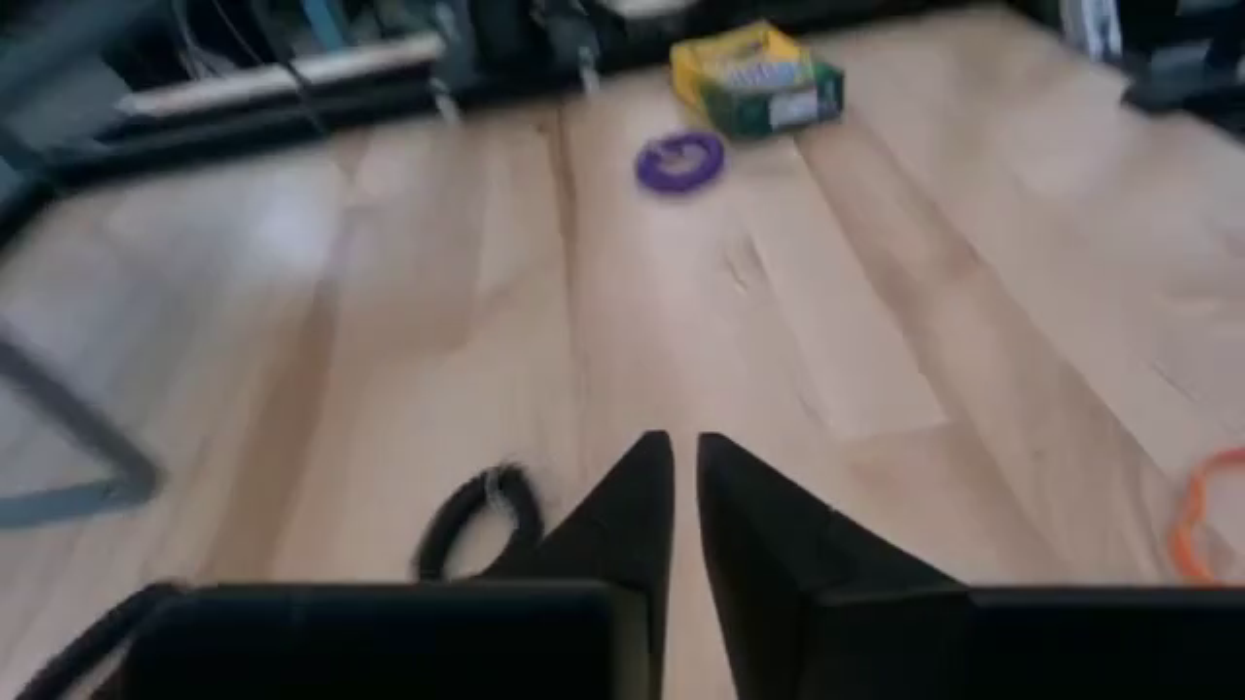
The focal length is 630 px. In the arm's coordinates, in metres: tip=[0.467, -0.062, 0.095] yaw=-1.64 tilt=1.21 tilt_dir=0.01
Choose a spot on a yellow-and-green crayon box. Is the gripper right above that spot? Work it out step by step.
Yellow-and-green crayon box: pixel (753, 80)
Going straight down, the gripper lands at: (734, 686)
Error right in the picture: about 0.054 m
Error up in the picture: about 0.319 m
Picture right, in the arm's axes = (cos(yaw), sin(yaw)) = (cos(-1.64), sin(-1.64)) = (-0.069, -0.998)
Picture up, in the arm's axes = (-sin(yaw), cos(yaw)) = (0.998, -0.069)
Move = error right * picture right + error up * picture up = 0.054 * (-0.069, -0.998) + 0.319 * (0.998, -0.069) = (0.315, -0.076) m
Goal = tip + move = (0.467, -0.062) + (0.315, -0.076) = (0.782, -0.138) m
Length of the move = sqrt(0.315^2 + (-0.076)^2) = 0.324 m
Lined up (within 0.02 m)? 0.324 >= 0.02, so no
